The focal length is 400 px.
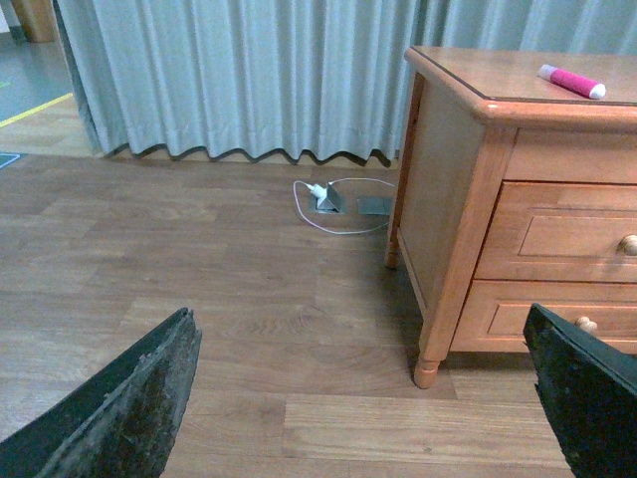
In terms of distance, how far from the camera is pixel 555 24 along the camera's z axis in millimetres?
1177

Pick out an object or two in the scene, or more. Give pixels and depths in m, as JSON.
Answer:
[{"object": "pink marker", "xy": [571, 80], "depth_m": 0.449}]

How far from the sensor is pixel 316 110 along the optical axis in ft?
4.743

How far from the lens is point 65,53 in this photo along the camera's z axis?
1.329 meters

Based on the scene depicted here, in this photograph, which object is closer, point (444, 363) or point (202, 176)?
point (444, 363)

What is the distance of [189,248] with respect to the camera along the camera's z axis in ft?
3.486

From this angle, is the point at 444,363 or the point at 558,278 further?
the point at 444,363

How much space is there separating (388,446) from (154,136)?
1355 millimetres

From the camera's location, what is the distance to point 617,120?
41.4cm

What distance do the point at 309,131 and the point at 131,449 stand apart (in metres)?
1.494

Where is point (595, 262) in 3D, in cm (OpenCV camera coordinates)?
(37.8, 2.4, 53.5)

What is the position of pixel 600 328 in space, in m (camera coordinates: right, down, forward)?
(0.436, 0.129, 0.607)

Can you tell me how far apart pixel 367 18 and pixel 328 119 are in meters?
0.344

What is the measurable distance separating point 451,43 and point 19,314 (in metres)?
1.384

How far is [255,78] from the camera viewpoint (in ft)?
4.492

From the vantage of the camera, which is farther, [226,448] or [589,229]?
[226,448]

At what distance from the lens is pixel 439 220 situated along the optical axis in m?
0.602

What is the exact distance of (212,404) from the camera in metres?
0.679
